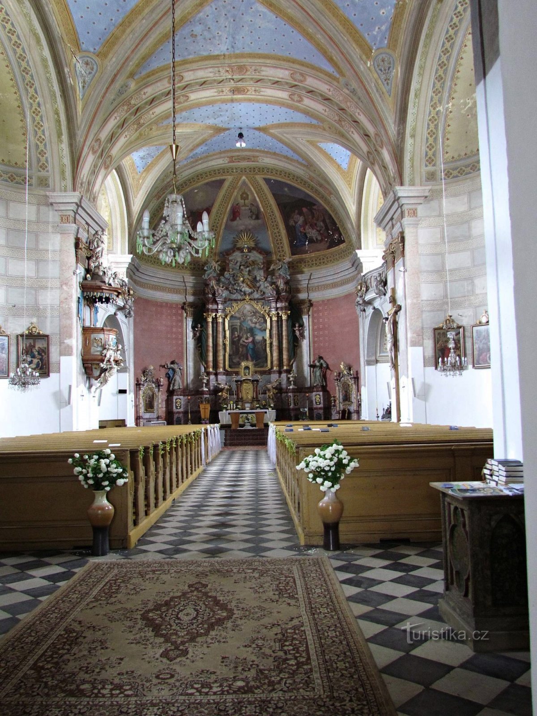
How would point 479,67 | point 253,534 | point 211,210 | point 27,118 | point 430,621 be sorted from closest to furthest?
point 430,621
point 479,67
point 253,534
point 27,118
point 211,210

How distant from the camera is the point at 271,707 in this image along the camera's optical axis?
2.40m

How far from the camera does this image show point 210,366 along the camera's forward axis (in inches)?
813

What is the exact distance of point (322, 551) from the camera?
4.88 m

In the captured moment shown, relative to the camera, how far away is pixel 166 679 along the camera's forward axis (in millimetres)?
2664

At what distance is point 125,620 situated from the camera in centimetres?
340

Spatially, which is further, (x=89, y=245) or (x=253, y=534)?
(x=89, y=245)

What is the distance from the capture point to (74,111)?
11.7 m

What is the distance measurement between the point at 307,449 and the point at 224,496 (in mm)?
3208

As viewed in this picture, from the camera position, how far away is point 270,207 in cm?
2050

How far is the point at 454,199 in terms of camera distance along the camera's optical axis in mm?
11375

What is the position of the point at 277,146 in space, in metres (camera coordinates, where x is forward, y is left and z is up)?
(17.39, -0.26, 6.37)

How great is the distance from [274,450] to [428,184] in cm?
634

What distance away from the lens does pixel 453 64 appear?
10562mm

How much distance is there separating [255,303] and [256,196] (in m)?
3.79

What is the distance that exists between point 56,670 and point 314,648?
1.27 m

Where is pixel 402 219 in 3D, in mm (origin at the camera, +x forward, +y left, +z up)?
(11773, -2719, 2828)

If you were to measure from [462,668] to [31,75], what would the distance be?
11.8 m

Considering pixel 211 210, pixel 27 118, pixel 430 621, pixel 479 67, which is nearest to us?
pixel 430 621

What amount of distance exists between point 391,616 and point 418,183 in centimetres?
992

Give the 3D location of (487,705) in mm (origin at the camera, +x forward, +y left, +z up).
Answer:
(2400, -911, -1444)

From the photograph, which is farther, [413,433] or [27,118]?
[27,118]

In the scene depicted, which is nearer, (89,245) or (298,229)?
(89,245)
